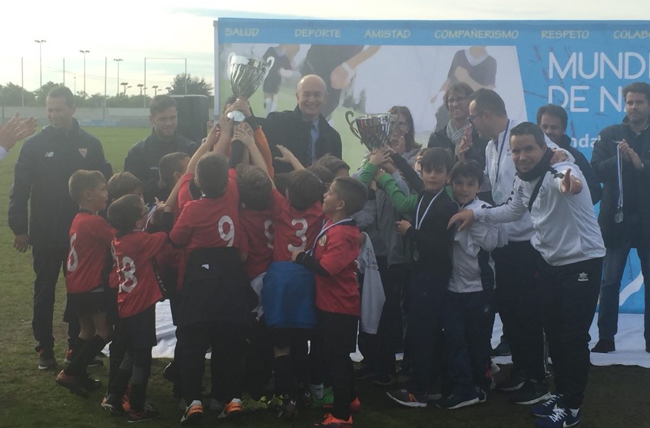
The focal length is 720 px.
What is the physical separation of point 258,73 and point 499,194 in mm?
1638

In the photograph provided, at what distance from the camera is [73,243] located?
4117 mm

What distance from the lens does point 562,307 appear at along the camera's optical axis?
3.76 m

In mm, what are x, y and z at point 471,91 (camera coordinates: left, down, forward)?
(-1003, -836, 4906)

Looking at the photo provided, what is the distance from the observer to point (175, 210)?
3.97m

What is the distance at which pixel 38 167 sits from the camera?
4773 millimetres

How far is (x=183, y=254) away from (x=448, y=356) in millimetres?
1587

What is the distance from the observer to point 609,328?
5.27 meters

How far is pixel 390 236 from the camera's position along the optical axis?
4.38 m

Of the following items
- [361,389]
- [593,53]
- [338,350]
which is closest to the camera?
[338,350]

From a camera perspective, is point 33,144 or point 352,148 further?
point 352,148

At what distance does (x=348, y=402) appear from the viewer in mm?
3691

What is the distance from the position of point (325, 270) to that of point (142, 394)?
3.91 ft

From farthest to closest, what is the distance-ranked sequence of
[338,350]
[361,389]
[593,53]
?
[593,53], [361,389], [338,350]

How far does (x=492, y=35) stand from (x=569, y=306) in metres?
3.06

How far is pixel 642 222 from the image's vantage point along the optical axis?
5.26 meters

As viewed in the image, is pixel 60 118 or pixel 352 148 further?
pixel 352 148

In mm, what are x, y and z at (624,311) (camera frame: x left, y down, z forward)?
(-2562, 837, 6156)

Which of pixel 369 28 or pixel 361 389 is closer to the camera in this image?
pixel 361 389

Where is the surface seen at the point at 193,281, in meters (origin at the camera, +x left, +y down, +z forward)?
(0.67, 0.35, 3.67)

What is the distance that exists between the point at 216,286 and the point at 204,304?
0.35 feet

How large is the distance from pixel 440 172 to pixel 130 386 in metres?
2.05

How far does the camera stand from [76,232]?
4098 mm
